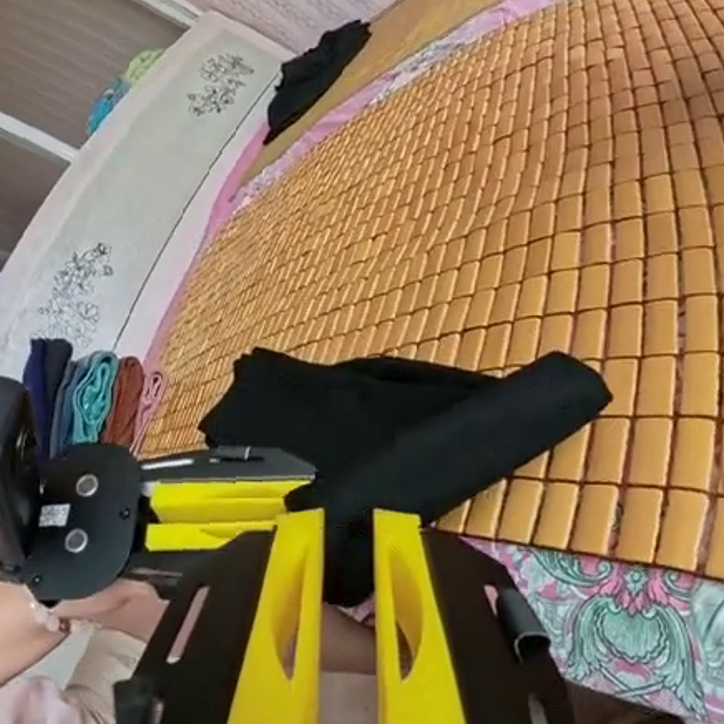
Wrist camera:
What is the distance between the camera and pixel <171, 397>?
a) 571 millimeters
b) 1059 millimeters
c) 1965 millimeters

b

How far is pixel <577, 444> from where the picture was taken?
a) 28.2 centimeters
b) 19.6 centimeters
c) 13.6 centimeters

a

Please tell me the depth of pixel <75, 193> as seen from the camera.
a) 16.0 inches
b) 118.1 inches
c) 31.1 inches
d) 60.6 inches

d

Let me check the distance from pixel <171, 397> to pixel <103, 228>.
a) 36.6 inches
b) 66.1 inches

a

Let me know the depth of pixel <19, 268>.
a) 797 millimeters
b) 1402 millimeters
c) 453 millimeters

b

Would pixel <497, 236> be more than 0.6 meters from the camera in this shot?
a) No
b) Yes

a

